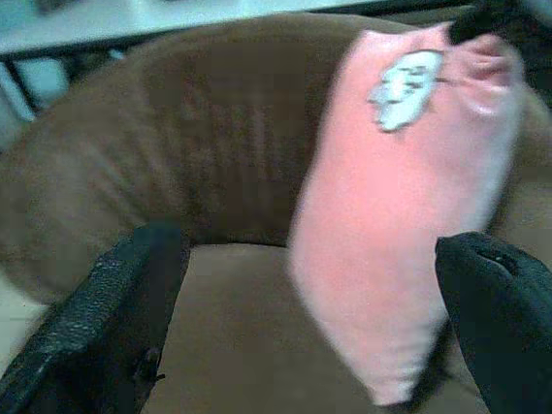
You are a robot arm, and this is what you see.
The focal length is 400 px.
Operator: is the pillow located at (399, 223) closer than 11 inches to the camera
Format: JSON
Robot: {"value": false}
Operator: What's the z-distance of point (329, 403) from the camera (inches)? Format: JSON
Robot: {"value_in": 19}
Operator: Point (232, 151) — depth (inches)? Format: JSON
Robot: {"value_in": 26}
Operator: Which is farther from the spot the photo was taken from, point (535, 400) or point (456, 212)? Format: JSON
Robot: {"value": "point (456, 212)"}
